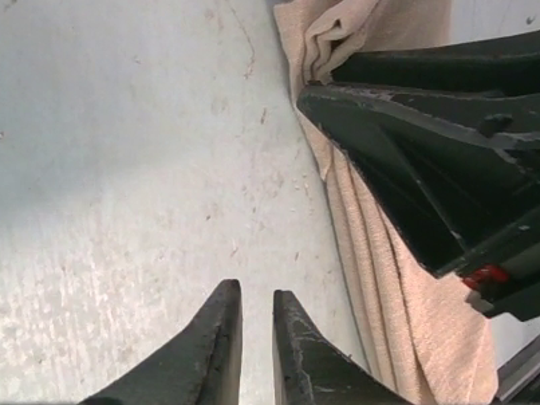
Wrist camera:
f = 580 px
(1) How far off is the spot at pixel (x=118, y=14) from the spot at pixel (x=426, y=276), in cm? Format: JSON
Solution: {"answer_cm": 18.1}
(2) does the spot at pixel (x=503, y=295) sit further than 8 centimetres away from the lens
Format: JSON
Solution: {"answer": true}
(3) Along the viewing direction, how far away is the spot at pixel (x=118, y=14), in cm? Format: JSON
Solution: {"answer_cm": 16.6}
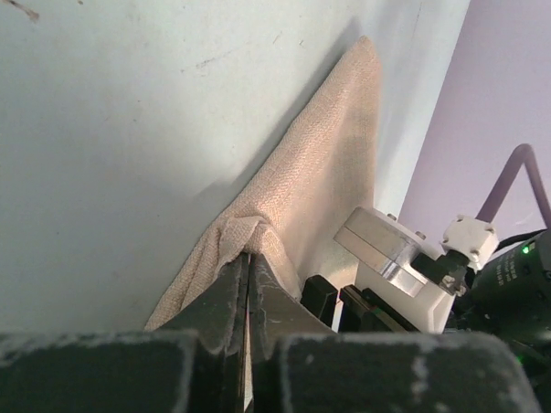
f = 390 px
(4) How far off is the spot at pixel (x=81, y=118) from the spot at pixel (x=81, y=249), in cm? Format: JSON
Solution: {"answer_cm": 3.0}
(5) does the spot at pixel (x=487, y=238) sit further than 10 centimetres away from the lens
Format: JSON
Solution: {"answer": true}
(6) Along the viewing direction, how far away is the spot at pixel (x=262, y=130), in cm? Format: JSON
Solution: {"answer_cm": 13.8}
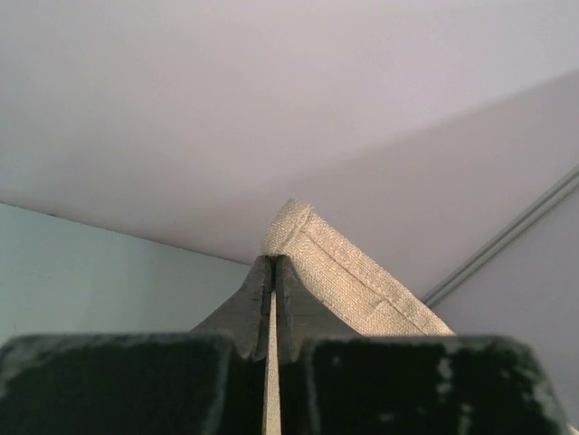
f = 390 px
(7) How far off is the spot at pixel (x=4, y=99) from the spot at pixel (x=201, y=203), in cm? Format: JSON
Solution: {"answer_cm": 34.8}
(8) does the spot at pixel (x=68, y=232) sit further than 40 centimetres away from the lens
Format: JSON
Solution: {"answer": true}
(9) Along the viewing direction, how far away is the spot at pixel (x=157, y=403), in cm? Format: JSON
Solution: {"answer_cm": 3.0}
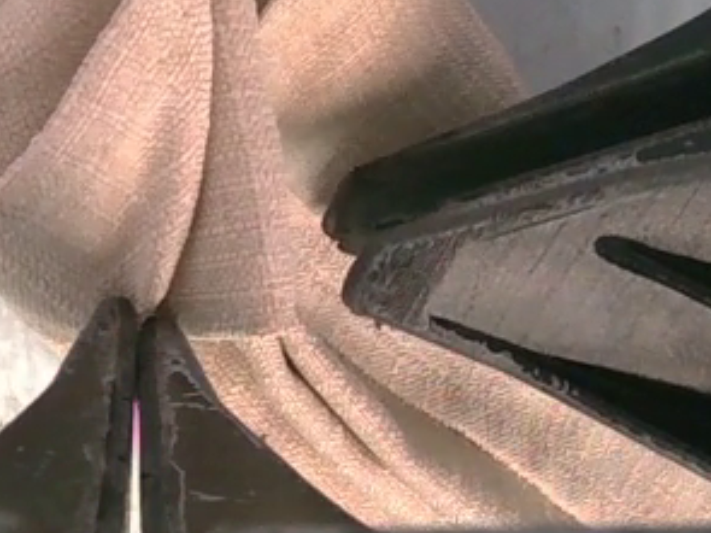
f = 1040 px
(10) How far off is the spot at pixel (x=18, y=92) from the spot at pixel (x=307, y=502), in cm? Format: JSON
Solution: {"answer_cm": 7.3}
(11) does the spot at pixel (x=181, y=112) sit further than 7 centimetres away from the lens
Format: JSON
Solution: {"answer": true}
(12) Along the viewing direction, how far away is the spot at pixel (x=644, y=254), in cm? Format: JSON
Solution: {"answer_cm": 15.7}
